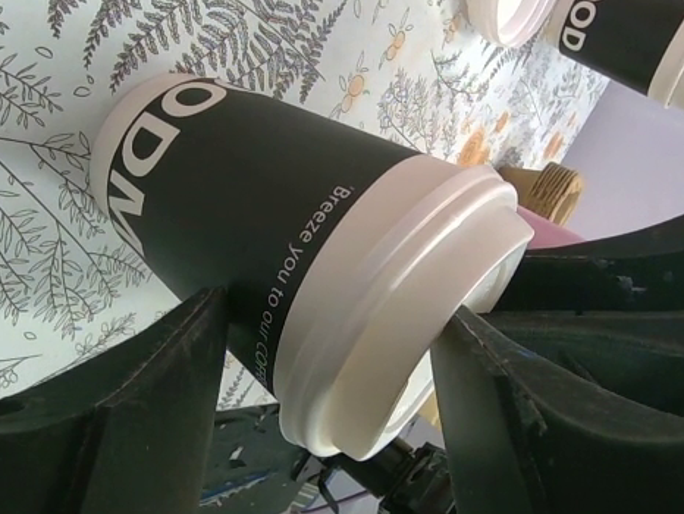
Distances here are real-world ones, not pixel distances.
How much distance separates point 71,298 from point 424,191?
143 mm

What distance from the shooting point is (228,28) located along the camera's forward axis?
0.198m

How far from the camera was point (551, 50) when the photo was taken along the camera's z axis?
50.9 cm

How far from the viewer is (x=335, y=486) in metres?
0.636

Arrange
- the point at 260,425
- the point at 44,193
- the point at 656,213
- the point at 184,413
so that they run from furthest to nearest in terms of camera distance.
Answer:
the point at 656,213, the point at 260,425, the point at 44,193, the point at 184,413

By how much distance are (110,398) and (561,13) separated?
484mm

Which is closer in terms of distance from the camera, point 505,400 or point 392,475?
point 505,400

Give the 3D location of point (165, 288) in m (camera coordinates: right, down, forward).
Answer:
(-0.076, 0.013, 0.245)

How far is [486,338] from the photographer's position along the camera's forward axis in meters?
0.108

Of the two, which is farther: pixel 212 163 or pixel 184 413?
pixel 212 163

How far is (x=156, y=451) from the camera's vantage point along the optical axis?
9.0 cm

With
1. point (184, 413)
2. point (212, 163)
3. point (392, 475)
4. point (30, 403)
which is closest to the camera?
point (30, 403)

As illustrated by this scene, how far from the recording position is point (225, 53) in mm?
203

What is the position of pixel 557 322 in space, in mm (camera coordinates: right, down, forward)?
(65, 20, 177)

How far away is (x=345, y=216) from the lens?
0.416 feet

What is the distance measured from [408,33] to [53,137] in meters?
0.197

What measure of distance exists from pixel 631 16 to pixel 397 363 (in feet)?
1.384

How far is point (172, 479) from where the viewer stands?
9.9cm

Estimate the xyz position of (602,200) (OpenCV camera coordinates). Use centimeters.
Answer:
(37.1, -8.1, 82.1)

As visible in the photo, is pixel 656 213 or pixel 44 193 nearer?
pixel 44 193

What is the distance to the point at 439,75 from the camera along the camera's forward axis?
1.156ft

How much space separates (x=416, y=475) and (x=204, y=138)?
48.3 cm

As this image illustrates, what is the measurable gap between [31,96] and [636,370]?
0.191m
